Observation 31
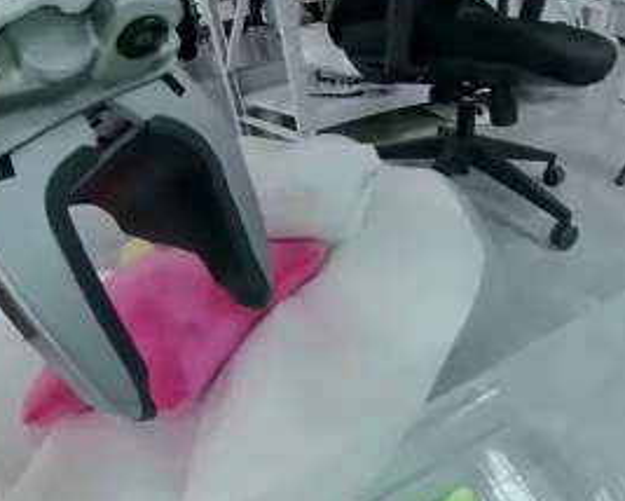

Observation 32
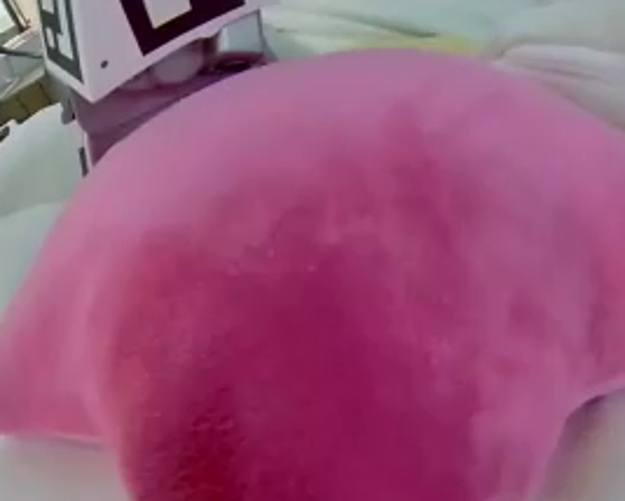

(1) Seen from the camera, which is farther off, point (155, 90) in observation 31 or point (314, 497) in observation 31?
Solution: point (314, 497) in observation 31
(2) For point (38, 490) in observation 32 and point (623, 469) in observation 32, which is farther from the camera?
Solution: point (38, 490) in observation 32
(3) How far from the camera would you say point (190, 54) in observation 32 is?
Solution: 6.4 inches
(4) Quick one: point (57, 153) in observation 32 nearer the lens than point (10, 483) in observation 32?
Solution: no
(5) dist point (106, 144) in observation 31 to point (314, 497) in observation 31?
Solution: 10.4 inches
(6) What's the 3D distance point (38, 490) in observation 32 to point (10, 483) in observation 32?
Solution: 1.1 inches
